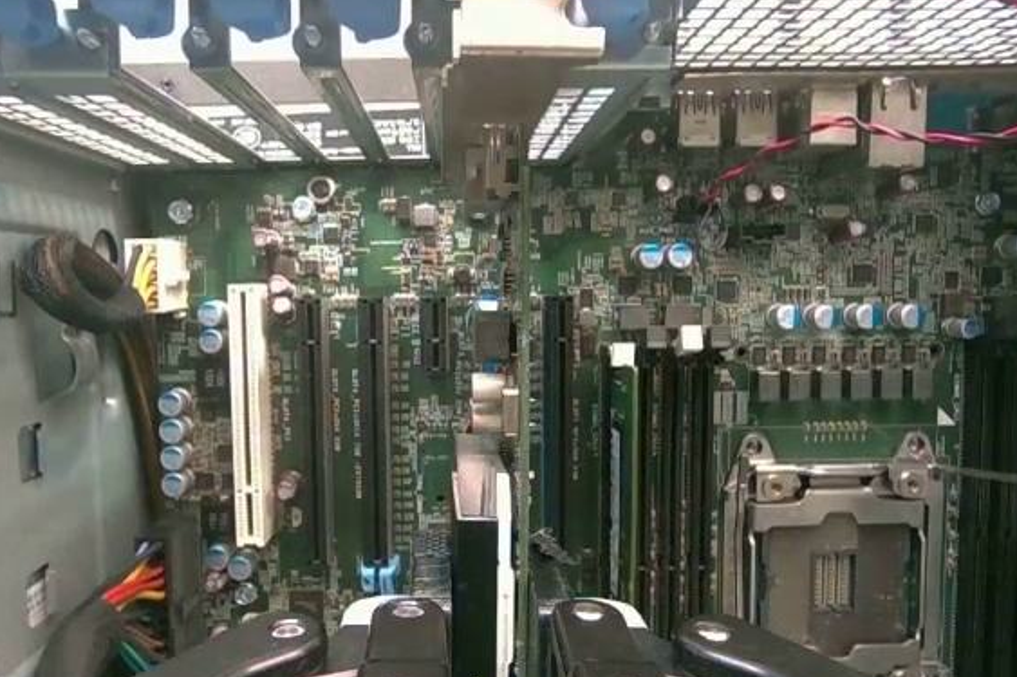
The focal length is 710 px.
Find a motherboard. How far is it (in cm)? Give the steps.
Position in the image: (748, 351)
Endpoints: (160, 346), (964, 424)
Size in the image = √((964 - 160)² + (424 - 346)²) = 808 px
Physical size ≈ 27.7 cm
Depth = focal length × physical size / size in the image = 710 × 27.7 / 808 = 24.3 cm
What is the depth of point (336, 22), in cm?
12.5
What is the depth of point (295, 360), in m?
0.241
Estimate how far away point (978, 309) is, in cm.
23.9
